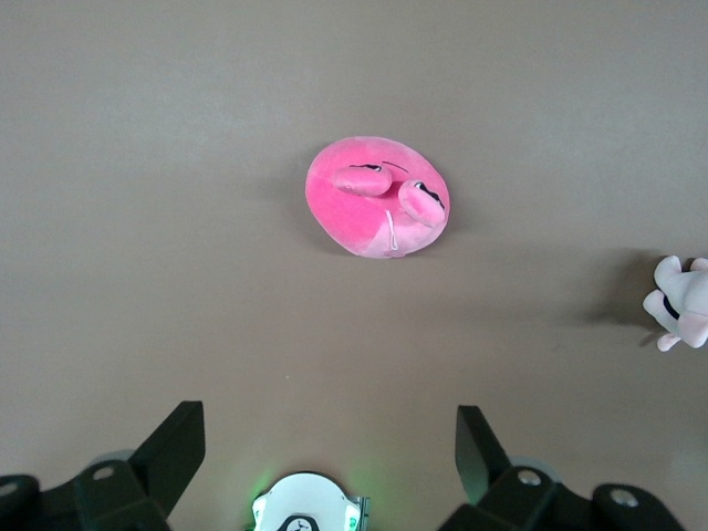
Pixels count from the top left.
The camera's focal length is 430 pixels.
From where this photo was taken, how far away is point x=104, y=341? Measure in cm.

approx. 67.4cm

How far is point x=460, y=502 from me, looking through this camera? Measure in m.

approx. 0.726m

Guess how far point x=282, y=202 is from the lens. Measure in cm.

approx. 62.4cm

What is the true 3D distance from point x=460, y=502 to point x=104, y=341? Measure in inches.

approx. 25.4in

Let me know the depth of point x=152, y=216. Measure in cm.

approx. 63.2cm

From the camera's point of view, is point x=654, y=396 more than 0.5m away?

yes

